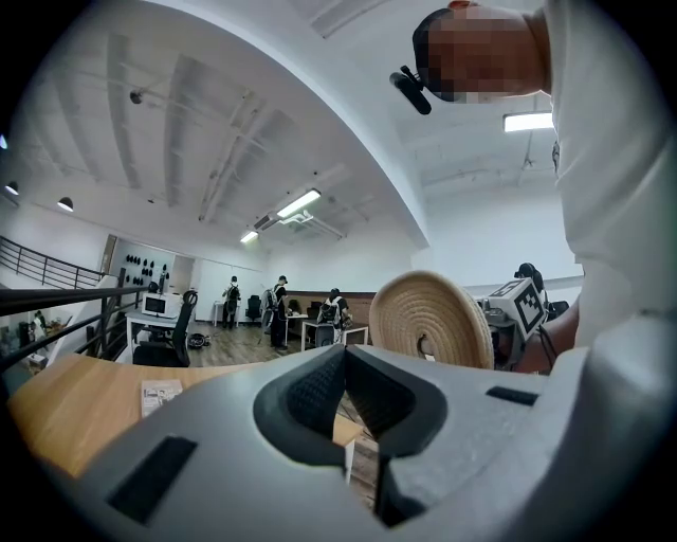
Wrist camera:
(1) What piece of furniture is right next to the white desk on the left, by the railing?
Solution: A black office chair
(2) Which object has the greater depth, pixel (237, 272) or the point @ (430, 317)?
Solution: pixel (237, 272)
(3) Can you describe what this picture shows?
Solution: A fisheye view past a gripper's dark jaws shows a wooden table, a round woven object, a person in a white shirt leaning in close, and other people working among desks in a large white room.
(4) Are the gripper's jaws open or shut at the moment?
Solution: Partly open, with the tips close together
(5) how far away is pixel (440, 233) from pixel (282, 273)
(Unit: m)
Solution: 4.78 m
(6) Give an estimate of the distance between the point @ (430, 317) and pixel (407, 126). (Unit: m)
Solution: 2.51 m
